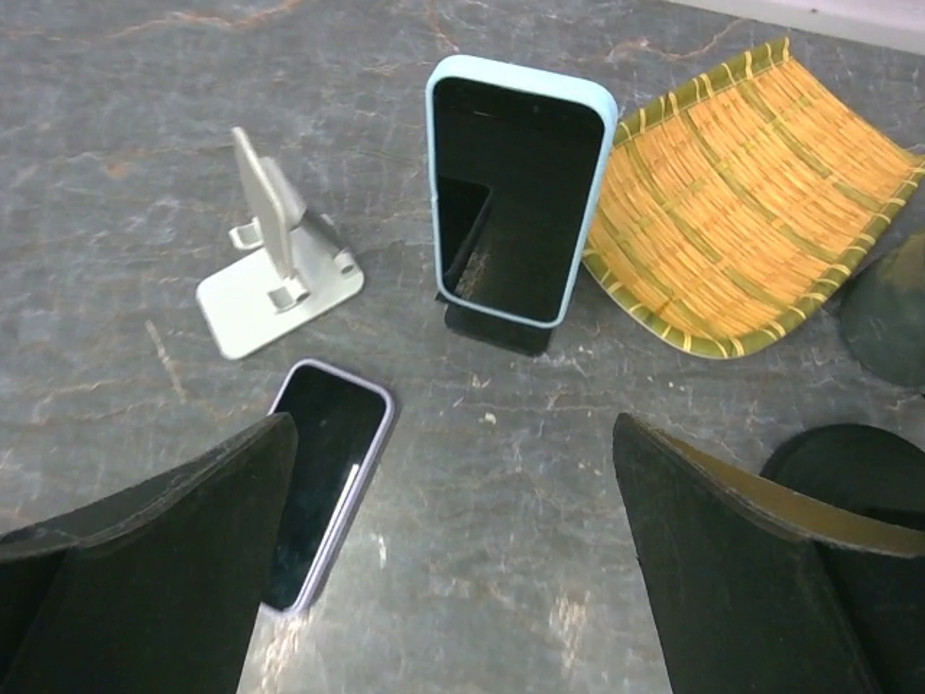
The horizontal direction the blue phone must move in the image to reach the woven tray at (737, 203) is right.
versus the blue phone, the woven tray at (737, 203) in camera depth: farther
